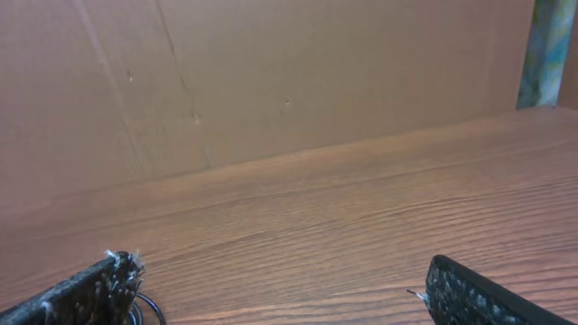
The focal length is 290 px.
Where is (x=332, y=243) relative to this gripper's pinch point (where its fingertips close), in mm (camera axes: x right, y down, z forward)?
(58, 67, 268)

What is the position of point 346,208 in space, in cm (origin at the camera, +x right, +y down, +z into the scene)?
(8.6, 6.9, 42.1)

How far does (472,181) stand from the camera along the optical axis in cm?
41.9

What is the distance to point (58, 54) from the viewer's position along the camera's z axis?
54.4cm

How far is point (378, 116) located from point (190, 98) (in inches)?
15.32

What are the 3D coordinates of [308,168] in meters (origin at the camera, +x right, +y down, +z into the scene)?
(0.041, 0.014, 0.558)

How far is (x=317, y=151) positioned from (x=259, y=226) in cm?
24.9

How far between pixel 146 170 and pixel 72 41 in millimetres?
281

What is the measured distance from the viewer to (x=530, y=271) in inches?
10.85

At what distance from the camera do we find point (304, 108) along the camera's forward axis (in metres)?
0.602

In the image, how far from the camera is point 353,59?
56.2 centimetres

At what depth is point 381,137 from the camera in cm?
61.7

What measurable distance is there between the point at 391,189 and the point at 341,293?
20.2 centimetres

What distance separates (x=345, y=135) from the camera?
628 mm

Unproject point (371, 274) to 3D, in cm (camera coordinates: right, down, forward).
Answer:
(9.0, 12.0, 30.8)

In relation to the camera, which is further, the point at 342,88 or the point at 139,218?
the point at 342,88

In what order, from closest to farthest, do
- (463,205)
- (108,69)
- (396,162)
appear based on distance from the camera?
(463,205)
(396,162)
(108,69)

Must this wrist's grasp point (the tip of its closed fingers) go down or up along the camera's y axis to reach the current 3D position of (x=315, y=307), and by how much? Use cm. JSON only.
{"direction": "down", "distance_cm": 10.9}

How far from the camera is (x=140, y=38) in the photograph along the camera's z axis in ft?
1.760

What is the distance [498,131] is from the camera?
54.0 cm

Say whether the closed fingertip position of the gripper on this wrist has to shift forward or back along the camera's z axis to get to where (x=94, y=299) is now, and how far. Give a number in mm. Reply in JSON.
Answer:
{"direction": "back", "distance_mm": 20}

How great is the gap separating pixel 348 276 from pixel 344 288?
1.6 centimetres

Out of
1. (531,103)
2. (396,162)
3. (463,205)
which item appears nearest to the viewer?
(463,205)

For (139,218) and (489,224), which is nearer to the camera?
(489,224)

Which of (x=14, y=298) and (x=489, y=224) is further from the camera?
(x=14, y=298)

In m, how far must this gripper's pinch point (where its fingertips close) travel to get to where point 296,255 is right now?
0.275

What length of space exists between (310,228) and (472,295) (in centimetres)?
33.0
